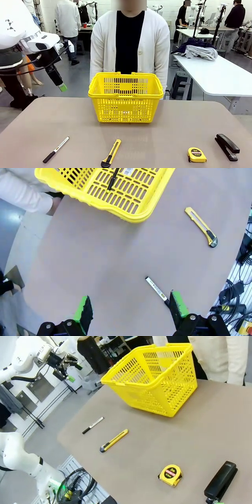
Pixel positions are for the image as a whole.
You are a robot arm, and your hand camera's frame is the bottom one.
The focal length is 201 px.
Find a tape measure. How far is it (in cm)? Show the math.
Position in the image: (170, 475)
Edge pixels: (166, 483), (176, 465)
Size in pixels = √((176 − 166)² + (483 − 465)²) = 21 px
Actual size ≈ 6.0 cm
Depth = focal length × actual size ÷ size in pixels = 201 × 6.0 ÷ 21 = 57.4 cm
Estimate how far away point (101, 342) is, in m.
2.603
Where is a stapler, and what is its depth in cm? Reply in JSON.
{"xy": [221, 479], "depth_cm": 46.3}
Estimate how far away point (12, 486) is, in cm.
316.0
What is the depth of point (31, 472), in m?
0.904
